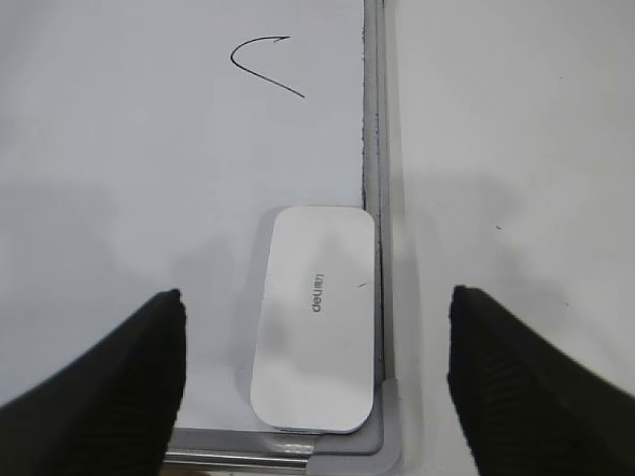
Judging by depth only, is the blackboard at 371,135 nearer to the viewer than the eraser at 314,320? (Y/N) N
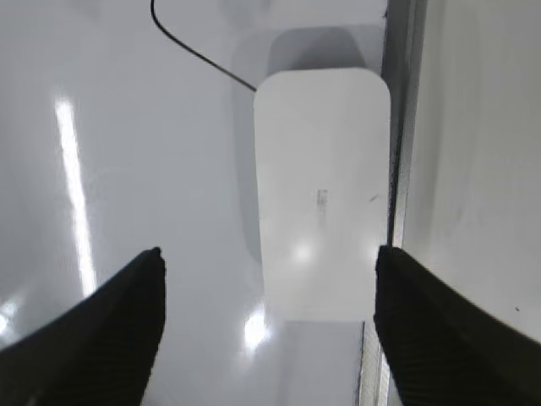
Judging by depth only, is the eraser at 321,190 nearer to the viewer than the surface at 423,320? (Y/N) N
